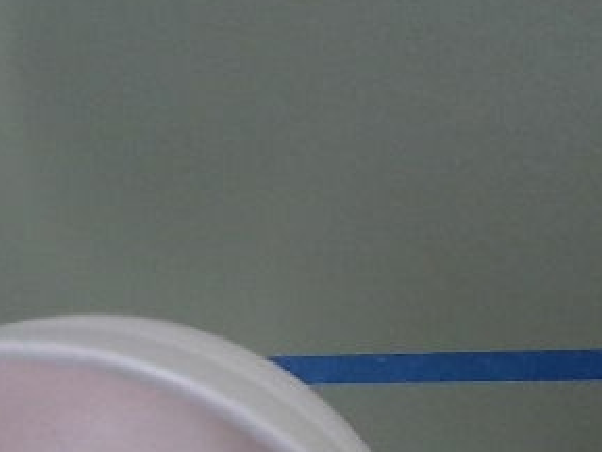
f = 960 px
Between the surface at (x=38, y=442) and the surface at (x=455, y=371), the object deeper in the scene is the surface at (x=455, y=371).
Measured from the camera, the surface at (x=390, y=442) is 328 millimetres away.
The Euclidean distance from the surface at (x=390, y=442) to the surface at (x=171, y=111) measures 137 millimetres.
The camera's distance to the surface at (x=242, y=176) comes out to 333 millimetres.
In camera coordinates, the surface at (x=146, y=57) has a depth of 339 millimetres.
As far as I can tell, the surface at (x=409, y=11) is 309 millimetres from the camera.
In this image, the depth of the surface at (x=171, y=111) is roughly 339 millimetres.
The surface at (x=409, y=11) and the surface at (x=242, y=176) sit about 80 millimetres from each other.
